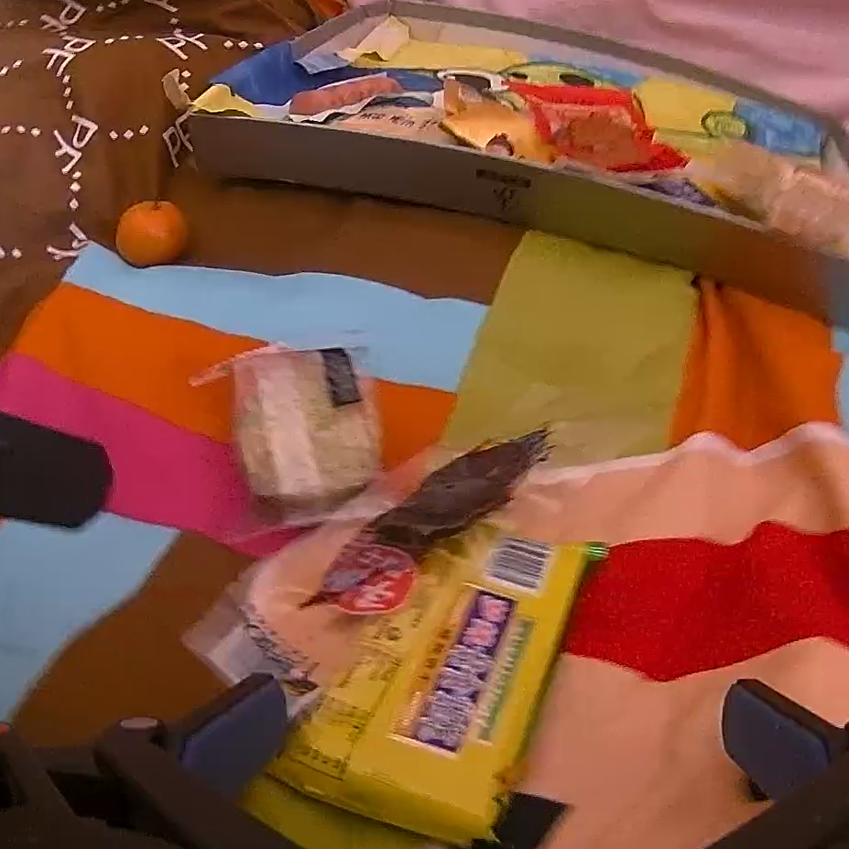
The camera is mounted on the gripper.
Input: If something were placed exactly halfway between the yellow packet near [415, 742] and the orange fruit near [150, 229], would it appear to the right of the yellow packet near [415, 742]?
Output: no
Input: A curtain drawn across the picture starting from the right side would cover which first, the orange fruit near [150, 229] or the yellow packet near [415, 742]?
Output: the yellow packet
Input: If the camera moved only as far as the yellow packet near [415, 742] is away, would it still fall short of the orange fruit near [150, 229]?
Output: yes
Input: If fog creeps into the image from the top edge, which of the yellow packet near [415, 742] or the orange fruit near [150, 229] is swallowed first?
Output: the orange fruit
Input: In a left-to-right scan of the image, is the shallow grey box near [593, 209] met before or after the midpoint?
Output: after
